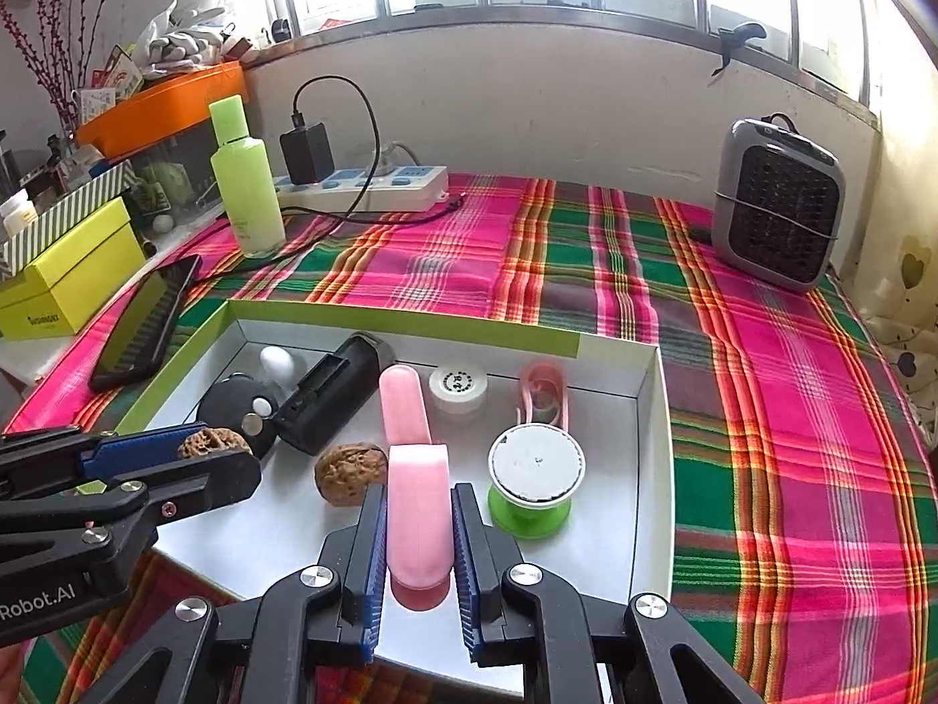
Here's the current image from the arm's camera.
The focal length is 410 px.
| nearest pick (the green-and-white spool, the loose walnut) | the green-and-white spool |
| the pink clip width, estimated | 1.8cm |
